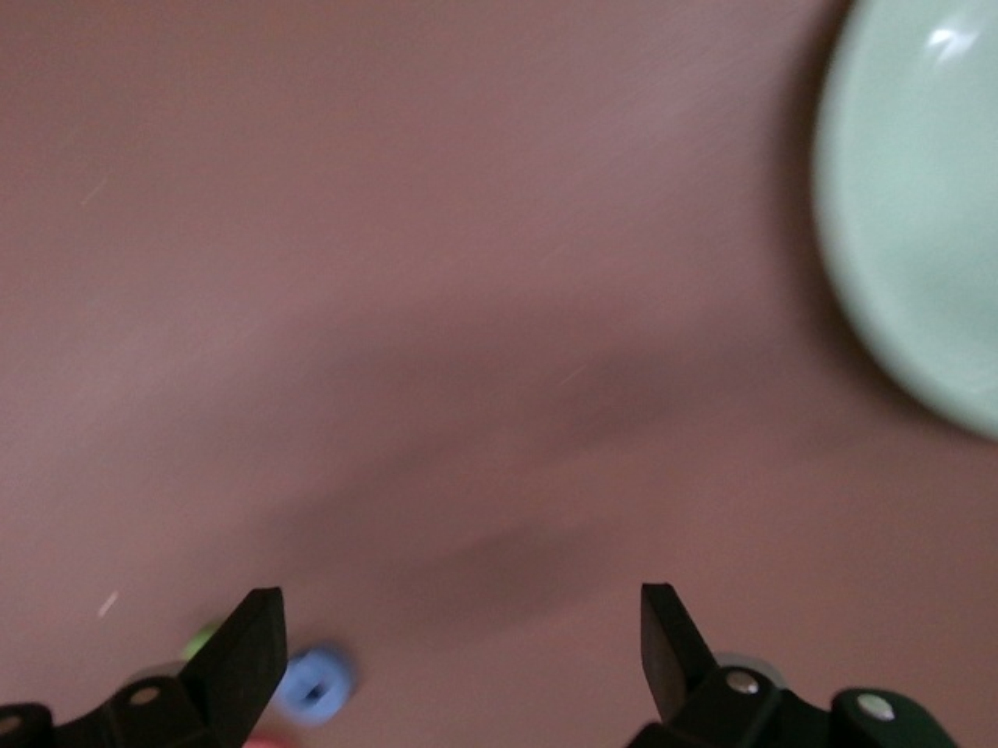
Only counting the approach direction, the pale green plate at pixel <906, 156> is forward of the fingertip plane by 4.7 centimetres.
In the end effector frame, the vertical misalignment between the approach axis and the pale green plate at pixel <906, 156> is 12.8 centimetres up.
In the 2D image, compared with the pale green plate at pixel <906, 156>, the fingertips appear lower.
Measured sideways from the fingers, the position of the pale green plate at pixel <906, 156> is 14.5 centimetres right.
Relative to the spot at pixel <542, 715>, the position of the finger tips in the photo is higher.
